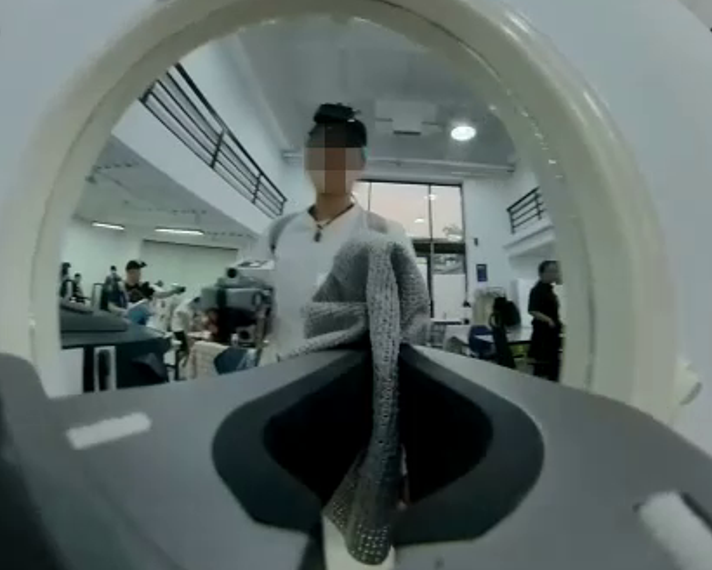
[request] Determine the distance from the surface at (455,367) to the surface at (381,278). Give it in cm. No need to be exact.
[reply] The direct distance between the surface at (455,367) and the surface at (381,278) works out to 4 cm.
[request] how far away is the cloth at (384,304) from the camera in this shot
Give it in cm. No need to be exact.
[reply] The camera sees the cloth at (384,304) at a depth of 11 cm.
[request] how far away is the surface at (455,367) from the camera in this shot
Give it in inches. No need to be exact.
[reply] The surface at (455,367) has a depth from the camera of 3 in.
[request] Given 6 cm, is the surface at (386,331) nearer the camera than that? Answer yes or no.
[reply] No
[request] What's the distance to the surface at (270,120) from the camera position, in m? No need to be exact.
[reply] The surface at (270,120) has a depth from the camera of 4.70 m.
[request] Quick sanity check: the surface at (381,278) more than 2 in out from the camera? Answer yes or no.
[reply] Yes
